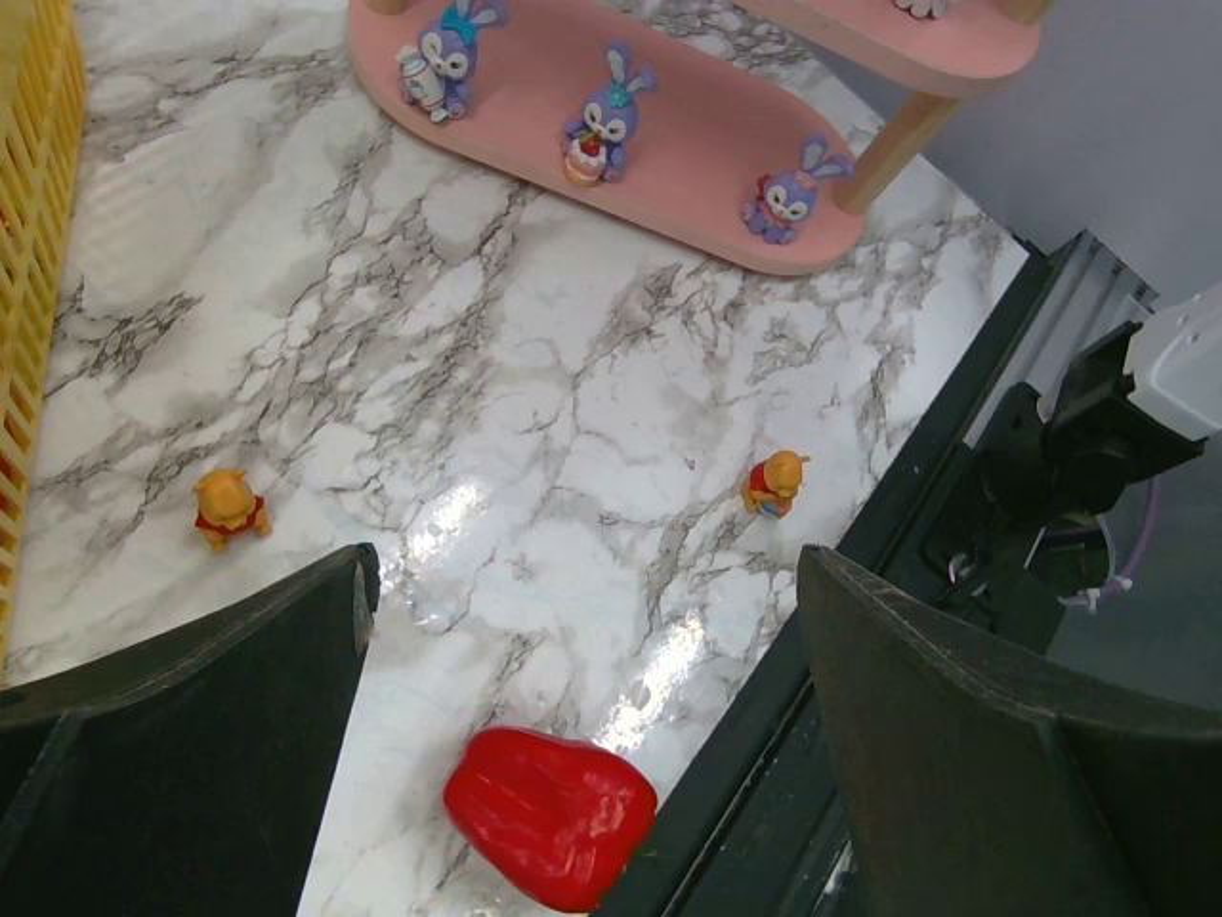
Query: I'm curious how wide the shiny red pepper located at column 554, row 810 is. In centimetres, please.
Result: 8.5 centimetres
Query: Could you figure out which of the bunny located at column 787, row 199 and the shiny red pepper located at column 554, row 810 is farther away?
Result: the bunny
